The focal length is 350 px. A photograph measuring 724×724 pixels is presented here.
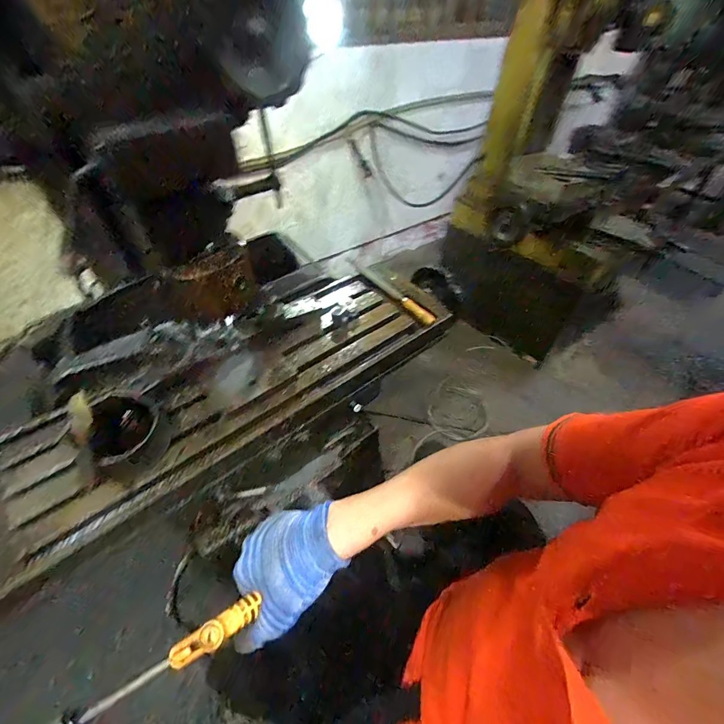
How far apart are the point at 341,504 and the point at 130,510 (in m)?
0.30

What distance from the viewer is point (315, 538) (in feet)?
1.04

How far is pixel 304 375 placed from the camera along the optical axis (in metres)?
0.59

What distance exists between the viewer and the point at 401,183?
249.9cm

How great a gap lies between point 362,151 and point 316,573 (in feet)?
6.34

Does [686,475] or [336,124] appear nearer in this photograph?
[686,475]

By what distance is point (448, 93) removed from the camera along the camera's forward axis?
167.3 cm

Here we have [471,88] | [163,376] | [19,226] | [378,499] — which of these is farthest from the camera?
[471,88]

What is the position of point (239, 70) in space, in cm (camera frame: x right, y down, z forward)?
(-13.9, -33.0, 39.9)

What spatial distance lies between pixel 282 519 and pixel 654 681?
0.929 ft

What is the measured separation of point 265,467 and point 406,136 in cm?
207.2

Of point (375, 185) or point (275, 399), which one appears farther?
point (375, 185)

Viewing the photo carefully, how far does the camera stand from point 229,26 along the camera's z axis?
365mm

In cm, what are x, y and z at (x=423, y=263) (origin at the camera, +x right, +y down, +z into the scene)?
(47.8, -75.9, 271.7)

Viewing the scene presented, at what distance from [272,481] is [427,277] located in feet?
1.77

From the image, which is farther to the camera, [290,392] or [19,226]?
[19,226]

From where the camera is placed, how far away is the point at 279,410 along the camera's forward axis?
0.56 m

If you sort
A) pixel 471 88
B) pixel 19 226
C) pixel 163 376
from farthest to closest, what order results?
pixel 471 88
pixel 19 226
pixel 163 376

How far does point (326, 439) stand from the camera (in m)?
0.69

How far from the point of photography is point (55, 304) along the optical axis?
1.29 m

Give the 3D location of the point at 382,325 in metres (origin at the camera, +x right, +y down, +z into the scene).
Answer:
(0.040, -0.071, 0.681)

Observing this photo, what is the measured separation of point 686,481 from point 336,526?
26.0 cm

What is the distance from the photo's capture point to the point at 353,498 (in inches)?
13.71
